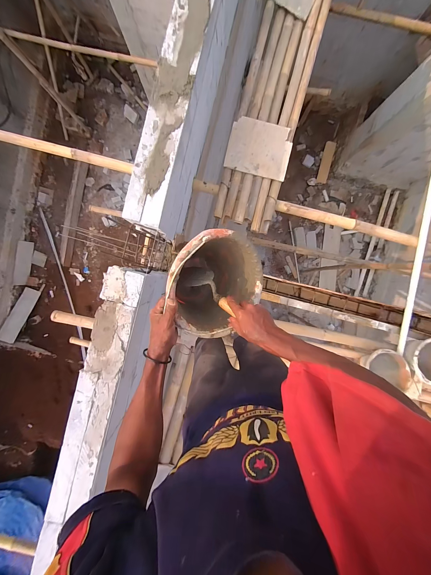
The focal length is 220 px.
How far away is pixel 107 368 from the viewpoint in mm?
897

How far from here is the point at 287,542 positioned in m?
0.162

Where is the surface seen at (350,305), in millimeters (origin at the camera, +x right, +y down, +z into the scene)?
(976, 130, 1619)

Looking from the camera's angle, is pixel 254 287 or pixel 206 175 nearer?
pixel 254 287

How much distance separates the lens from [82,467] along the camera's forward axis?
0.894 meters

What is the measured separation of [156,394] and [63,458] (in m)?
0.812

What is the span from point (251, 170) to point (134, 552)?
1.529 metres

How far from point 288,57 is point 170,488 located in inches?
78.40

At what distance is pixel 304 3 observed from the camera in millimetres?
1303

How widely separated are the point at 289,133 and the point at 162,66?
82.7 cm

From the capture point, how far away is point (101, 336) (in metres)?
0.901

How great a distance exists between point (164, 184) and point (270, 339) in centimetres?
74.9

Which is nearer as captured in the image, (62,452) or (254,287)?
(254,287)

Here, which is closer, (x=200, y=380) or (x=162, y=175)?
(x=200, y=380)

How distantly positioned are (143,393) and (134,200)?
74.6 cm

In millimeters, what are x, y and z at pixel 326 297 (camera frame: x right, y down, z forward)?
(764, 66, 1543)

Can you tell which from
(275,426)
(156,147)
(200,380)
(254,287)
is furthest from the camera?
(156,147)

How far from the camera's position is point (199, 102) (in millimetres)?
1067

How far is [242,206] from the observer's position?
1406 millimetres

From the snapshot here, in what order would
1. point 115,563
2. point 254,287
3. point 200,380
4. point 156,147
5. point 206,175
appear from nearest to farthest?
1. point 115,563
2. point 254,287
3. point 200,380
4. point 156,147
5. point 206,175

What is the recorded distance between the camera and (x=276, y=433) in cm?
27.3

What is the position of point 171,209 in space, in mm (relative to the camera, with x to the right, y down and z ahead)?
(-207, -372, 1065)

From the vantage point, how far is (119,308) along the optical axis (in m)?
0.894
